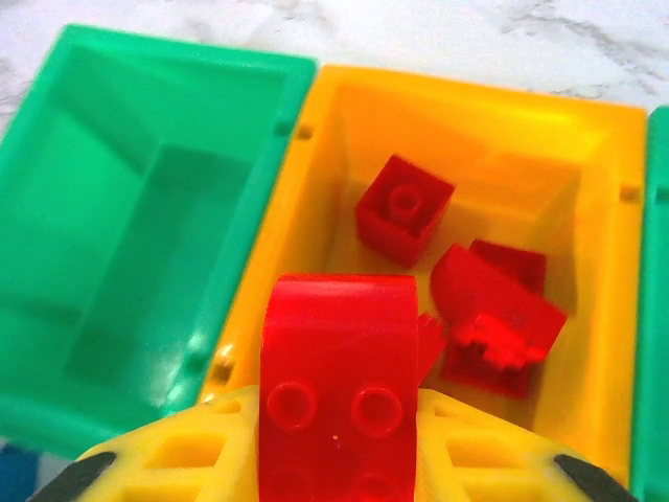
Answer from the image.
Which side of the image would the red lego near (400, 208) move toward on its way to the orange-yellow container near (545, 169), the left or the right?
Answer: Right.
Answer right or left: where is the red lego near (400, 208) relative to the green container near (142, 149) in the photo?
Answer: Right.
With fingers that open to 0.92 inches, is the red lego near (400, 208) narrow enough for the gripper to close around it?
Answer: No.
